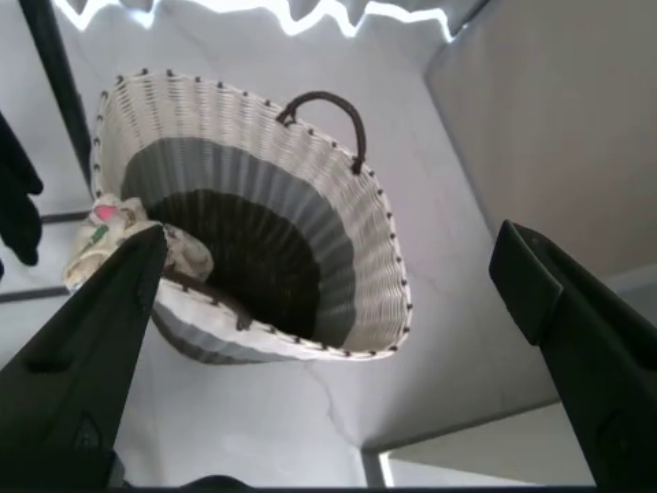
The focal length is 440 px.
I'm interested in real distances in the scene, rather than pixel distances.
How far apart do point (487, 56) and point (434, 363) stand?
0.835 metres

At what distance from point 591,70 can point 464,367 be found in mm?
743

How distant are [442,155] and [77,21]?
1.048 m

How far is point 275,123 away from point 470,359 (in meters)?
0.795

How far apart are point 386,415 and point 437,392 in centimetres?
14.8

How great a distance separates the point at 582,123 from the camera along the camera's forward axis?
104.8 cm

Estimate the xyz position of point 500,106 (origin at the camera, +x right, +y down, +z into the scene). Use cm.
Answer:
(46.0, -37.9, 122.8)

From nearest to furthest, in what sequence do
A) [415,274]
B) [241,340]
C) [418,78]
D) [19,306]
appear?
[241,340]
[19,306]
[415,274]
[418,78]

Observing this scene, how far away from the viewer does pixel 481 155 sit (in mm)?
1296

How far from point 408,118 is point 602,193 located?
1.827 feet

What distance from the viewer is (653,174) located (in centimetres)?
94.2

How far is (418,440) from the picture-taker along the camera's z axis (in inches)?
40.17

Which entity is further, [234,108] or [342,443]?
[342,443]

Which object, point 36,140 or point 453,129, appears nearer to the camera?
point 36,140

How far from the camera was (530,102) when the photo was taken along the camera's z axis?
3.786 ft

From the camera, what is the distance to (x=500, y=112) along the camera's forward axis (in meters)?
1.230

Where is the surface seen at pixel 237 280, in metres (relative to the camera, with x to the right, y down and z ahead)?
(-0.198, 0.071, 0.953)

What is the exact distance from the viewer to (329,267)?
0.862m

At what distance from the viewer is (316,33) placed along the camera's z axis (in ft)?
4.406

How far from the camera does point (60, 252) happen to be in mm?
886

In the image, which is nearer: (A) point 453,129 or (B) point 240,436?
(B) point 240,436

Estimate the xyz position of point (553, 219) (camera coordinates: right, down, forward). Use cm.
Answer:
(55.3, -6.7, 113.5)

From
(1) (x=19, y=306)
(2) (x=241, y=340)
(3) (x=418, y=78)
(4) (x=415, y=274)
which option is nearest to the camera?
(2) (x=241, y=340)
